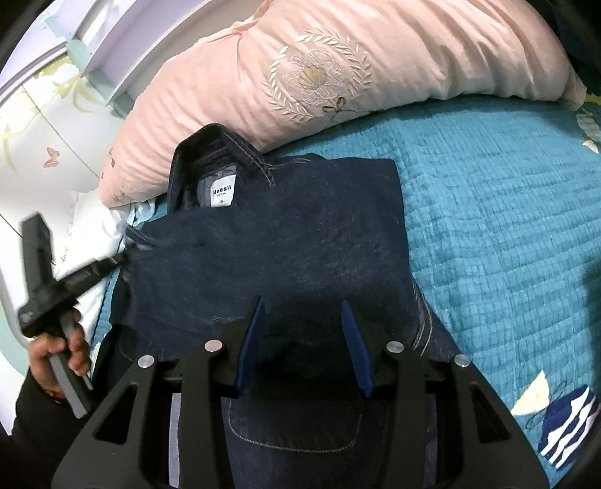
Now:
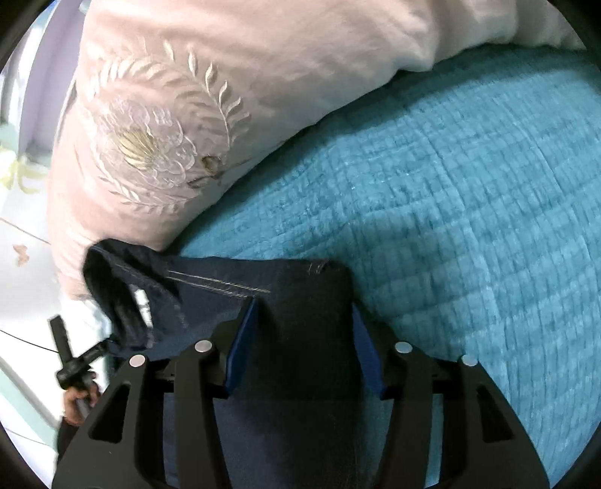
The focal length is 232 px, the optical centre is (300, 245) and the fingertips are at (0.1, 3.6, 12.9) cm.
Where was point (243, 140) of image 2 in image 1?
[360, 98]
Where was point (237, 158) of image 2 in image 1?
[351, 106]
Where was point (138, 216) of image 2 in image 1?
[273, 114]
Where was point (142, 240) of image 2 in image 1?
[257, 135]
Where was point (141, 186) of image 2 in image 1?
[293, 97]
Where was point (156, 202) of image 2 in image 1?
[294, 110]
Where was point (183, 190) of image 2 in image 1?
[317, 109]
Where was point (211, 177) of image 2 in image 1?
[334, 109]
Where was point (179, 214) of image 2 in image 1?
[300, 124]
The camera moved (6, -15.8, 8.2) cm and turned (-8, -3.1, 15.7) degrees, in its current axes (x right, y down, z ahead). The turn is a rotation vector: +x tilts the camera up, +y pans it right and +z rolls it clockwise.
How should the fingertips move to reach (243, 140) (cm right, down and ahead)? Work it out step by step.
Match in image 1: (360, 98)
Lens distortion: too large to triangulate
Depth by eye ~ 11.3 cm
Right of the camera ~ -3.1 cm
Down from the camera ~ -5.6 cm
From the fingertips = (right, down, depth) - fingertips = (-3.1, -5.6, 11.3) - (0.1, 3.6, 12.9) = (-3.2, -9.2, -1.6) cm
Between the fingers? no
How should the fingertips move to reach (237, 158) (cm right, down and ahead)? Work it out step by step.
Match in image 1: (351, 106)
Lens distortion: too large to triangulate
Depth by eye ~ 12.7 cm
Right of the camera ~ -3.7 cm
Down from the camera ~ -5.1 cm
From the fingertips = (right, down, depth) - fingertips = (-3.7, -5.1, 12.7) - (0.1, 3.6, 12.9) = (-3.8, -8.7, -0.2) cm
Between the fingers? no
